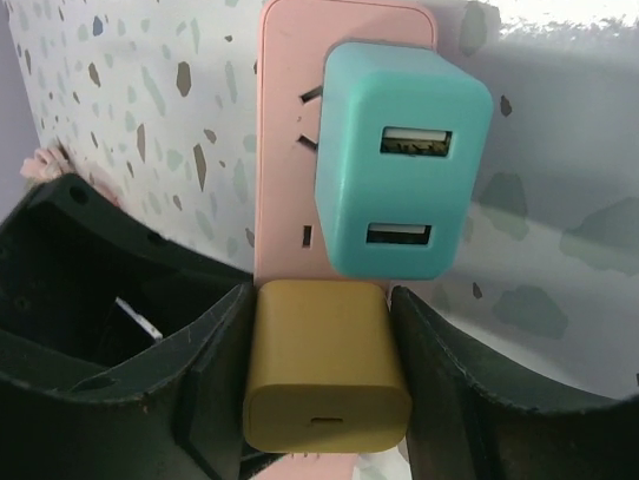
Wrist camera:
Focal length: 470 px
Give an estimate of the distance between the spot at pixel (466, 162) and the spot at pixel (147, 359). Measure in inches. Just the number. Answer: 3.0
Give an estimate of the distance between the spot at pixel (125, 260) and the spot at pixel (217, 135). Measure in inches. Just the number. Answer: 3.3
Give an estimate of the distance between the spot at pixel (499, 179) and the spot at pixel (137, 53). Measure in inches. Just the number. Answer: 9.0
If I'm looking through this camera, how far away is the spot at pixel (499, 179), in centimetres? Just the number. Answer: 12.8
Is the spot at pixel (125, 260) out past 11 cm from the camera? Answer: yes
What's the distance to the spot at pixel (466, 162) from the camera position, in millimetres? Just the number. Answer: 97
